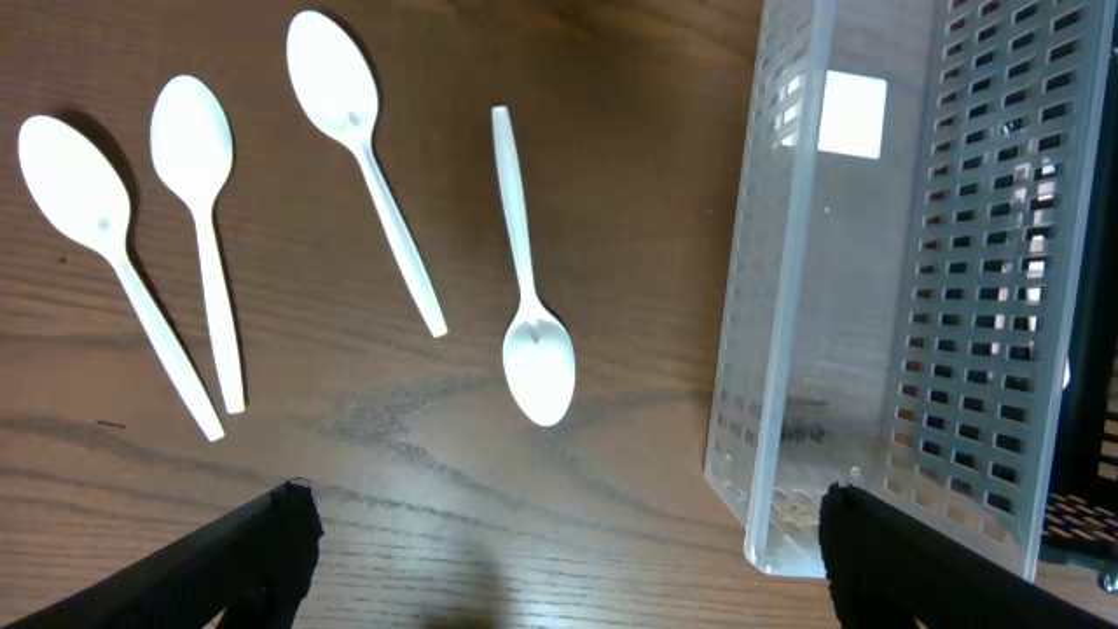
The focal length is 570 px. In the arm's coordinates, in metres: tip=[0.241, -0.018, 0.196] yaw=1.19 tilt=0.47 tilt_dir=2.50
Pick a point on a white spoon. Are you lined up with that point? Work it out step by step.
White spoon: pixel (537, 339)
Going straight down, the gripper lands at: (509, 376)
Gap right in the picture ~ 0.013 m
Gap up in the picture ~ 0.020 m
Picture right, in the arm's axes = (cos(yaw), sin(yaw)) = (cos(1.19), sin(1.19)) = (0.372, 0.928)
Picture up, in the arm's axes = (-sin(yaw), cos(yaw)) = (-0.928, 0.372)
Move = gap right * picture right + gap up * picture up = 0.013 * (0.372, 0.928) + 0.020 * (-0.928, 0.372) = (-0.014, 0.020) m
New position = tip + move = (0.241, -0.018) + (-0.014, 0.020) = (0.227, 0.002) m
Length of the move = sqrt((-0.014)**2 + 0.020**2) = 0.024 m
Lined up (within 0.02 m)? 0.024 >= 0.02, so no
